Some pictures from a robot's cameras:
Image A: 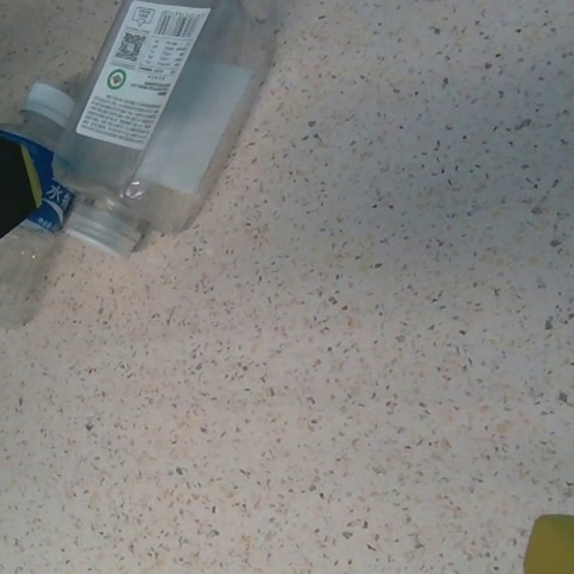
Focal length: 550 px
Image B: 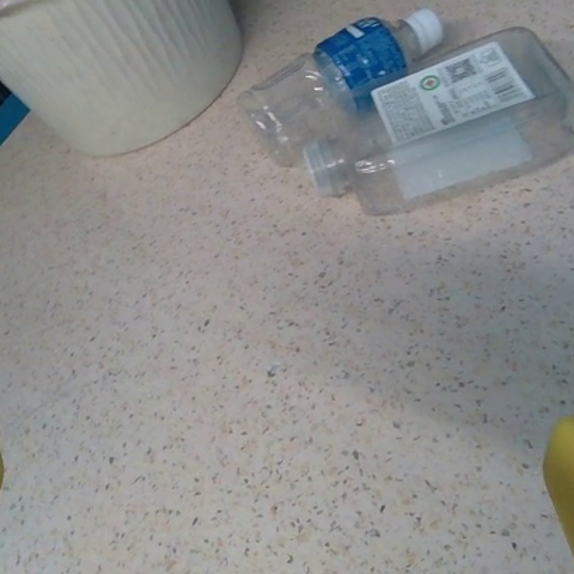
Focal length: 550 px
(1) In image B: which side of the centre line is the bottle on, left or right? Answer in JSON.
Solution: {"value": "right"}
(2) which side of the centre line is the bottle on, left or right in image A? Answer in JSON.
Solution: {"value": "left"}
